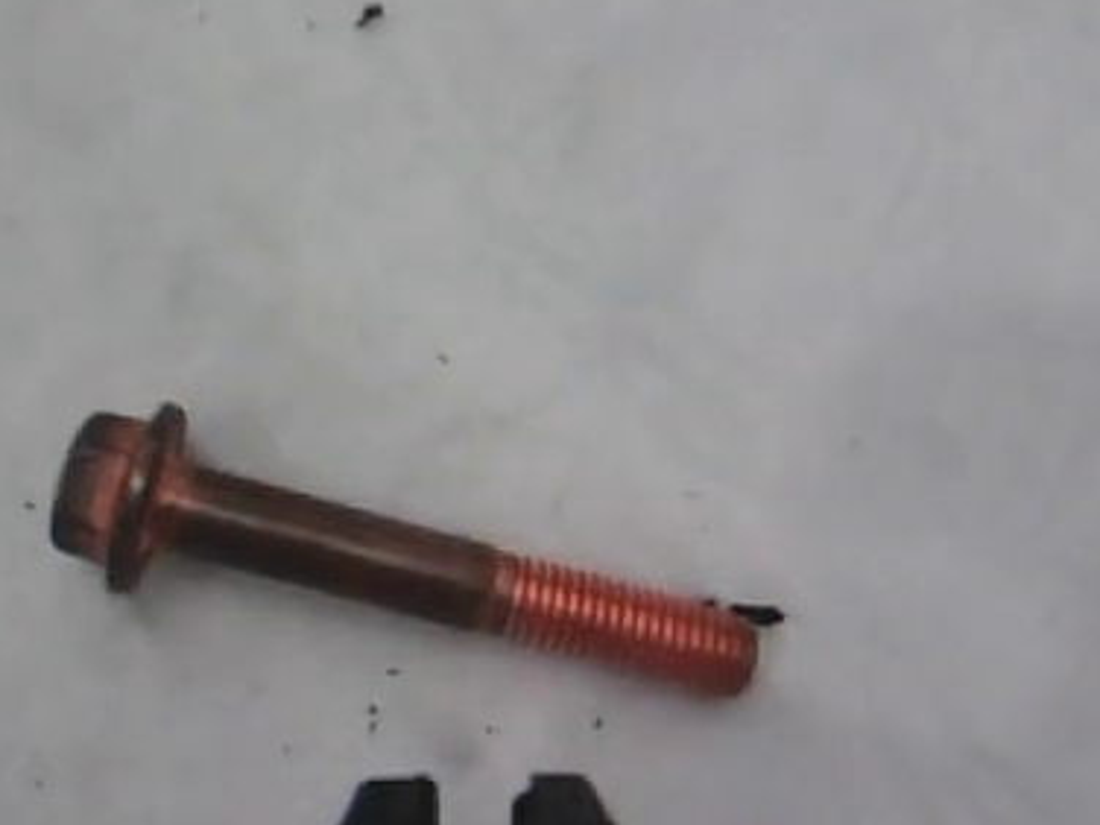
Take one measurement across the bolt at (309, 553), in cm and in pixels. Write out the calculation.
Real size: about 7.4 cm
Opposite edges: (63, 470), (731, 696)
Size in pixels = sqrt((731 - 63)^2 + (696 - 470)^2) = 705 px
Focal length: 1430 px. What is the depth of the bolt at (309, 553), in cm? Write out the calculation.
Distance = focal length * real size / size in pixels = 1430 * 7.4 / 705 = 15.0 cm
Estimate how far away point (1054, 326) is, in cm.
16.1
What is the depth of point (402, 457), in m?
0.160
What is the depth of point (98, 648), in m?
0.159
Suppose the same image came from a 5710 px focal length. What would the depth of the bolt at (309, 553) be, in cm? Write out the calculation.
Distance = focal length * real size / size in pixels = 5710 * 7.4 / 705 = 59.9 cm
